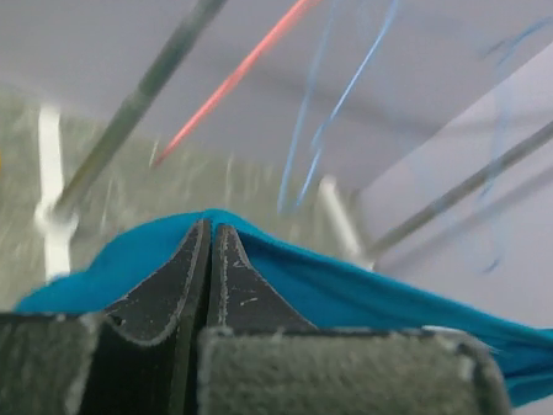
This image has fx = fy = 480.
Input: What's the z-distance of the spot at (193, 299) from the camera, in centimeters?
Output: 8.7
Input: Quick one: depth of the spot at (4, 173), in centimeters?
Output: 59.8
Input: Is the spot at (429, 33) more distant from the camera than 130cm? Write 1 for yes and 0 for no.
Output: 0
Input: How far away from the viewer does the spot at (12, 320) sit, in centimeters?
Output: 3.3
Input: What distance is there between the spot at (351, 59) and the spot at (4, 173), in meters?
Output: 0.549
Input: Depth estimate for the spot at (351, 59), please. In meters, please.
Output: 0.785
